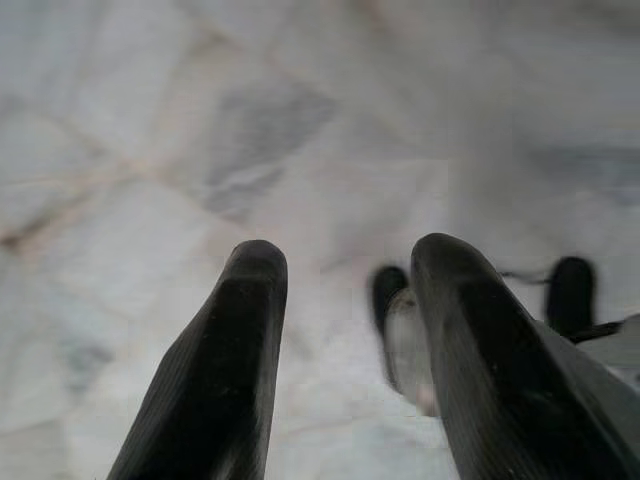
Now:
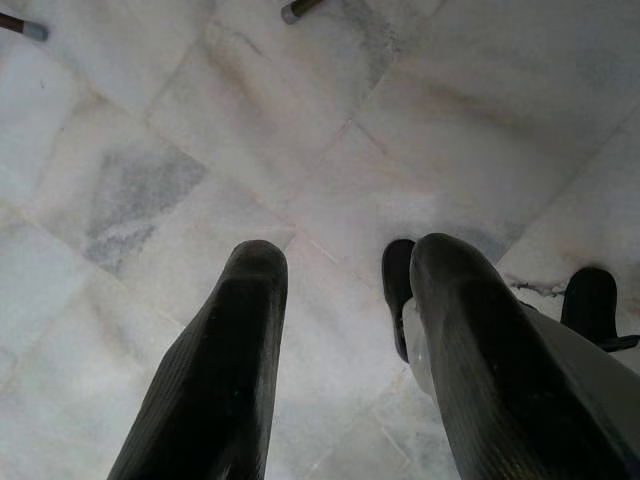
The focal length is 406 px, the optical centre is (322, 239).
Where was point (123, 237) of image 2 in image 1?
[247, 183]
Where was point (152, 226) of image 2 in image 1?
[279, 169]
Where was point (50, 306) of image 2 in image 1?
[169, 263]
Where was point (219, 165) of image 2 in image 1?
[351, 99]
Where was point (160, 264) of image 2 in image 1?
[289, 209]
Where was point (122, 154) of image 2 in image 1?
[243, 94]
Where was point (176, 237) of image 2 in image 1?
[306, 179]
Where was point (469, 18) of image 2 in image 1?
out of view
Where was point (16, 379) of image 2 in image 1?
[135, 344]
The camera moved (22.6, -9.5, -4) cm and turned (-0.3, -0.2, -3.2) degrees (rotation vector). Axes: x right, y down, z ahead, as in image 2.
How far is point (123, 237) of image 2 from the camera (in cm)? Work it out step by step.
Match in image 1: (247, 183)
Lens distortion: small
Without the rotation = (247, 183) rotated by (0.3, 0.2, 3.2) degrees = (252, 177)
Disparity in x = 252 - 123 = 129 px
Pixels from centre = 252 - 322 = -70 px
Depth = (focal length * move right - pixels from centre * move ahead) / disparity = (406 * 22.6 - (-70) * (-4)) / 129 = (9175.6 - 280) / 129 = 8895.6 / 129 = 69.0 cm
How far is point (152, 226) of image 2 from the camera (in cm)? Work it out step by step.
Match in image 1: (279, 169)
Lens distortion: small
Without the rotation = (279, 169) rotated by (0.3, 0.2, 3.2) degrees = (284, 165)
Disparity in x = 284 - 152 = 132 px
Pixels from centre = 284 - 322 = -38 px
Depth = (focal length * move right - pixels from centre * move ahead) / disparity = (406 * 22.6 - (-38) * (-4)) / 132 = (9175.6 - 152) / 132 = 9023.6 / 132 = 68.4 cm
